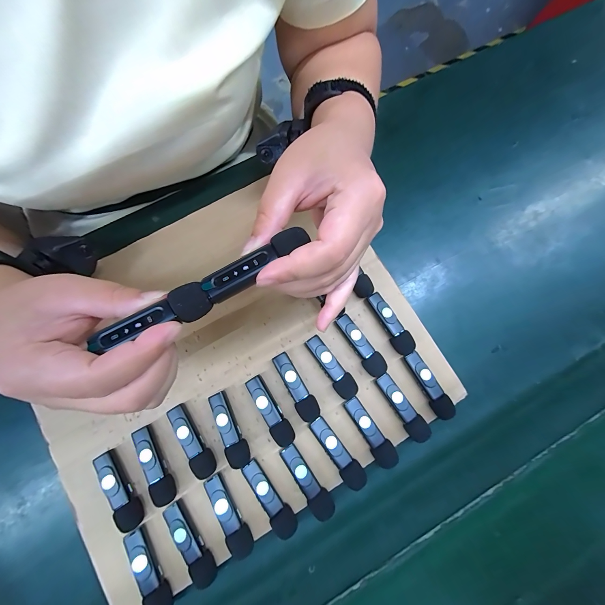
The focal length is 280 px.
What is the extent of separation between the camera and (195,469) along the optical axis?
0.235 meters

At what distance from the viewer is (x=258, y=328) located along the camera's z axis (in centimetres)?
27.2

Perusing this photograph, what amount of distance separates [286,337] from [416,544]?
22.0 cm

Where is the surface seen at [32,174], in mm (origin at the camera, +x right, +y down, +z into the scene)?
(-181, -86, 186)

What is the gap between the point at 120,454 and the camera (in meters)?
0.245

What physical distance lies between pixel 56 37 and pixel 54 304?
0.142 m

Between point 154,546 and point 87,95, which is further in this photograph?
point 154,546

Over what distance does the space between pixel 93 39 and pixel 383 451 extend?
0.344 metres

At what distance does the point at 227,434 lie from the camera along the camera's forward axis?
0.784 feet

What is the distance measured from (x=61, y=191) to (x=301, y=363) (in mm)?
233

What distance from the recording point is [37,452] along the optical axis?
245 millimetres

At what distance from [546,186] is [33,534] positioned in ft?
1.977

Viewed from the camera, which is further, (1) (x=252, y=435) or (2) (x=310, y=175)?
(1) (x=252, y=435)

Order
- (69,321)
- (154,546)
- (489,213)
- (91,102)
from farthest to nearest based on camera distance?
1. (489,213)
2. (154,546)
3. (91,102)
4. (69,321)

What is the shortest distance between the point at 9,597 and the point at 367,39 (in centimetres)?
58.3

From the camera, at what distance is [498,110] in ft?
1.111

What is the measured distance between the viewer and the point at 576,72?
34.5 centimetres

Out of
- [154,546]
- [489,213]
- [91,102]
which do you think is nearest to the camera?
[91,102]

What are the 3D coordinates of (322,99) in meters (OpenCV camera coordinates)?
(0.016, -0.165, 0.225)

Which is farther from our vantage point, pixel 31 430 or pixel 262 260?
pixel 31 430

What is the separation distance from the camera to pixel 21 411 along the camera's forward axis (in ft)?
0.821

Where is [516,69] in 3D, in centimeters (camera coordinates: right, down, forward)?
(26.6, -28.9, 34.5)

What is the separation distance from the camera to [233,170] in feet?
1.014
